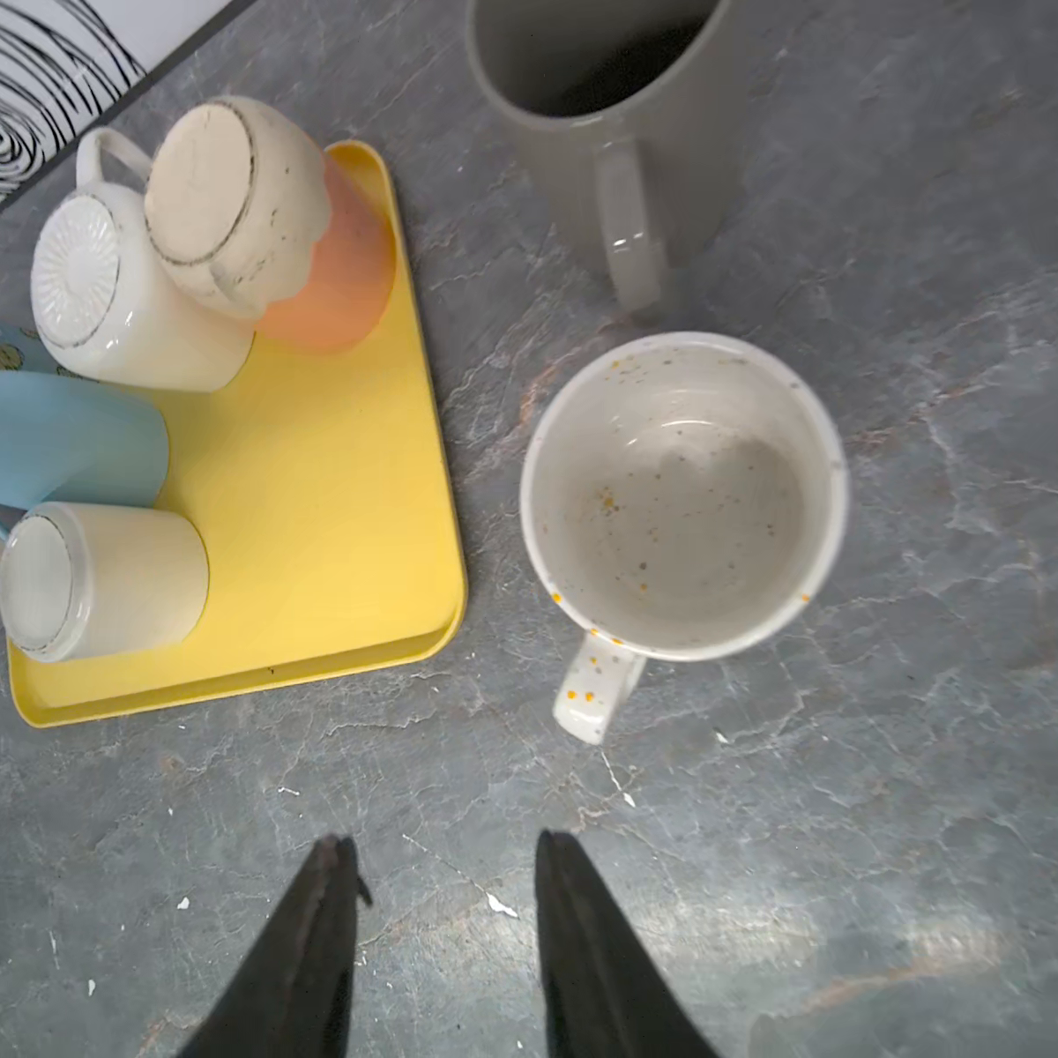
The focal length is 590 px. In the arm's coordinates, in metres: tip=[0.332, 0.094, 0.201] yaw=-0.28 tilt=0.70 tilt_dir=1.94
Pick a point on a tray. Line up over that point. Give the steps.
Tray: at (332, 512)
Spot straight below the gripper: (588, 716)
Offset right in the picture: about -0.162 m
Offset up in the picture: about 0.073 m
Picture right, in the arm's axes = (cos(yaw), sin(yaw)) = (cos(-0.28), sin(-0.28)) = (0.961, -0.276)
Picture up, in the arm's axes = (-sin(yaw), cos(yaw)) = (0.276, 0.961)
Move = offset right * picture right + offset up * picture up = -0.162 * (0.961, -0.276) + 0.073 * (0.276, 0.961) = (-0.136, 0.115) m
Target = tip + move = (0.332, 0.094) + (-0.136, 0.115) = (0.196, 0.209) m
Length of the move = sqrt((-0.136)^2 + 0.115^2) = 0.178 m
Lined up to begin with (within 0.02 m)? 0.178 >= 0.02, so no
